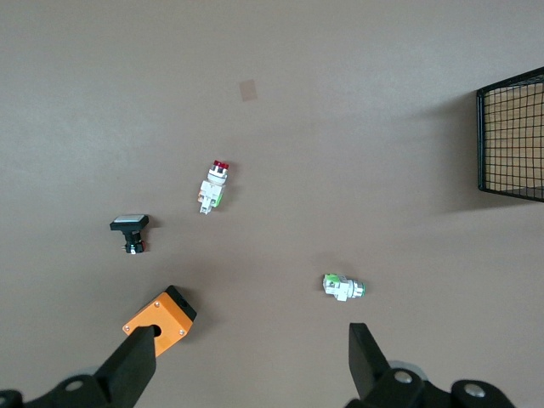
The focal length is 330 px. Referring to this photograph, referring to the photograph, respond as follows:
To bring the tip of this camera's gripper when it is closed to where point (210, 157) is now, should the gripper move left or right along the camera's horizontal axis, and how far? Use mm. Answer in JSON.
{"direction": "left", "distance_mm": 92}

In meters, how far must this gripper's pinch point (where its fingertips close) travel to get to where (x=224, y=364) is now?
0.487

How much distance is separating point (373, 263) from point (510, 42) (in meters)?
0.391

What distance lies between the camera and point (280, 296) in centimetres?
56.5

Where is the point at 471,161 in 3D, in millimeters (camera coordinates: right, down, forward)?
(312, -74, 519)

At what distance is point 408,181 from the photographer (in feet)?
1.726

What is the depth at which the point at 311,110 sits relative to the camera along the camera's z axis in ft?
1.672

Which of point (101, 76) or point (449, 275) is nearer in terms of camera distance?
point (101, 76)

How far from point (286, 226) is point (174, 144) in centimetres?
22.3

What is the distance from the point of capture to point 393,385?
0.330 feet

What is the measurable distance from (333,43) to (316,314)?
439 mm

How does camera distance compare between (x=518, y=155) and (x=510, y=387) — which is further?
(x=510, y=387)

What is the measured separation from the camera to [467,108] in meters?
0.504

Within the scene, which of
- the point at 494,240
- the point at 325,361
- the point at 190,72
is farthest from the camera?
the point at 325,361

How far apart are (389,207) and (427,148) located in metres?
0.109

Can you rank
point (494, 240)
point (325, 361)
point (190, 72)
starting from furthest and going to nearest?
point (325, 361) > point (494, 240) > point (190, 72)

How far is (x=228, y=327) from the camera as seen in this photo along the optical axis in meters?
0.578

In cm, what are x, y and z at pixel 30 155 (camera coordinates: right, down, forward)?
(-39.7, -8.5, 53.0)

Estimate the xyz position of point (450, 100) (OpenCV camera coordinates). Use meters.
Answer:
(0.271, -0.165, 0.503)

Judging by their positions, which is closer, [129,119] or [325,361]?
[129,119]

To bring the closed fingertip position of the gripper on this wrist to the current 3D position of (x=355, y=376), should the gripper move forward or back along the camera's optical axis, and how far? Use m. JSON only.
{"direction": "back", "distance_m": 0.027}

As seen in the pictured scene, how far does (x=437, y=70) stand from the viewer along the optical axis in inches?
19.51

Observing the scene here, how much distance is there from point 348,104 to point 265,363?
46.5 centimetres

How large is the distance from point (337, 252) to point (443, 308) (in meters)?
0.212

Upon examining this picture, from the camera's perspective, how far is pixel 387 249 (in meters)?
0.547

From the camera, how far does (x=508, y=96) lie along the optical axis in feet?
1.616

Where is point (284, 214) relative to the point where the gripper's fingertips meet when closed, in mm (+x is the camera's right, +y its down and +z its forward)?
(26, -51, 375)
